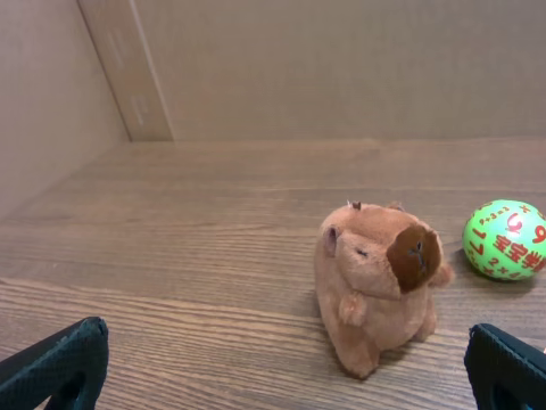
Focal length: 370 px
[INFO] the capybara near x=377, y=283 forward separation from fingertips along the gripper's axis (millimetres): 103
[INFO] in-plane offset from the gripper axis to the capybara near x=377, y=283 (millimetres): right: 51 / down: 63
